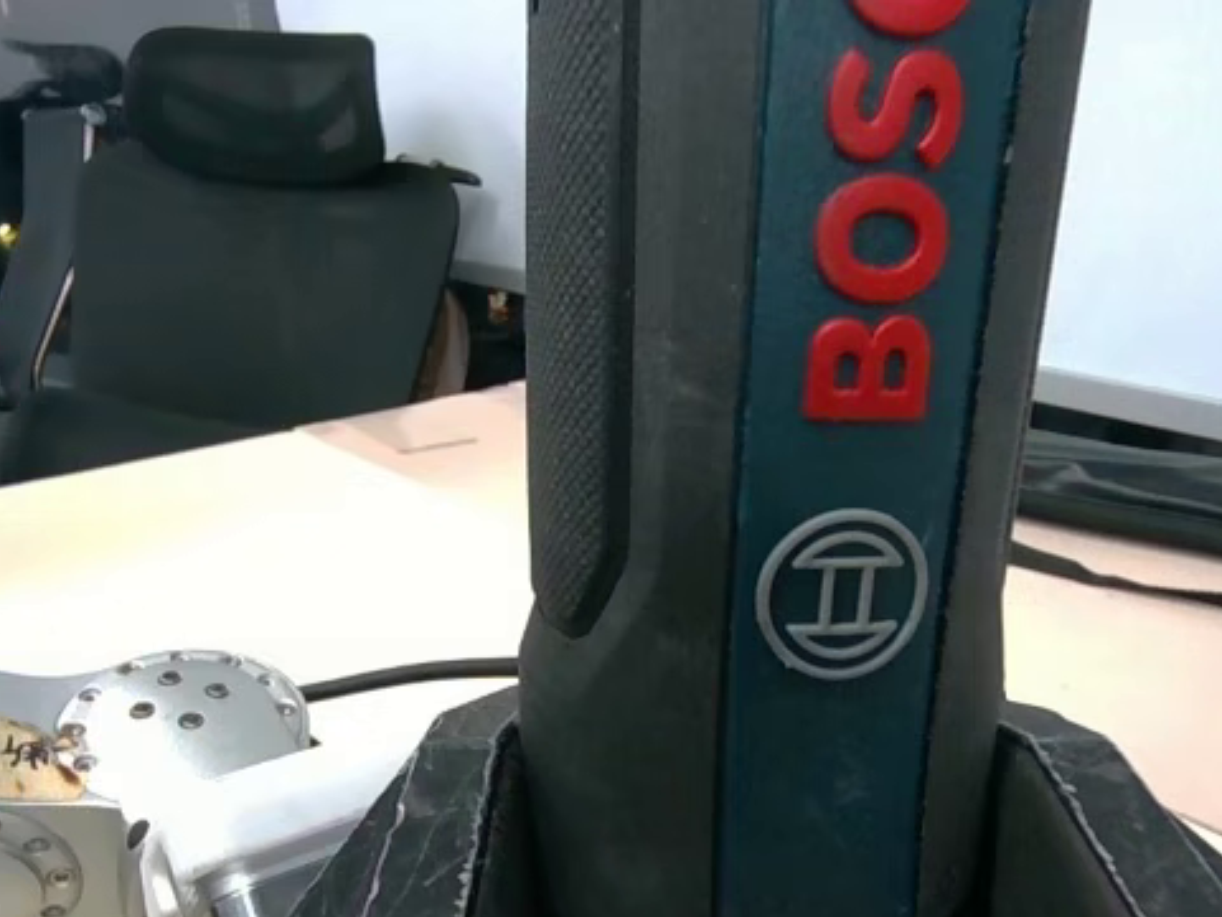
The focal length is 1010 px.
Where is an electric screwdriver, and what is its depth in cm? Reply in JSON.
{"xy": [799, 201], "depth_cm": 5.7}
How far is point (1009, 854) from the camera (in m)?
0.07
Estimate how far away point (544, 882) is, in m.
0.07
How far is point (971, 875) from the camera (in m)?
0.08
